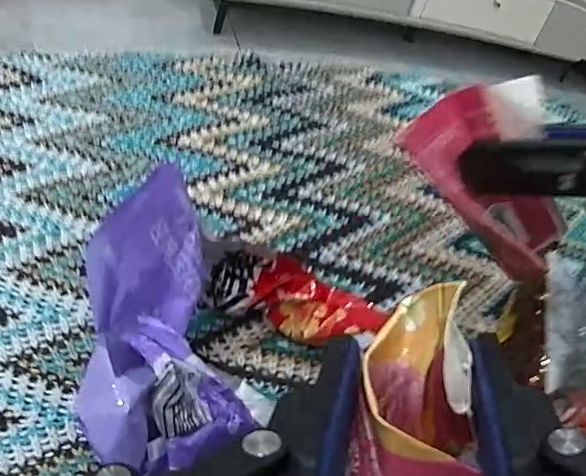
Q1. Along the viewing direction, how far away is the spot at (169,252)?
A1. 0.162 m.

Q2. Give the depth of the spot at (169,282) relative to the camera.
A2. 0.161 m.

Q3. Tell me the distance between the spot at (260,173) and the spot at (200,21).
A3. 1.342 m.

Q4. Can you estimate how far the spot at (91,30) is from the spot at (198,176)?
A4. 1.277 m.

